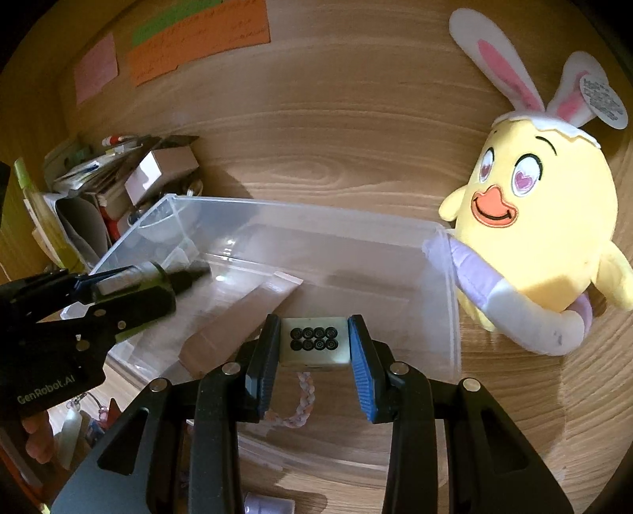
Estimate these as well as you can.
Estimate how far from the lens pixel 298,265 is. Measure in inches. I'd say 9.0 inches.
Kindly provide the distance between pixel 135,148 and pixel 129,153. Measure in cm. About 1.2 centimeters apart.
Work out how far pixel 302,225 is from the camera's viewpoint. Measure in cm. 19.4 centimeters.
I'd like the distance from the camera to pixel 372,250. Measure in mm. Roughly 194 millimeters.
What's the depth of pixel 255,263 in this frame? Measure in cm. Around 24.4 centimeters.
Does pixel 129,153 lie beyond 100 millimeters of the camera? Yes.
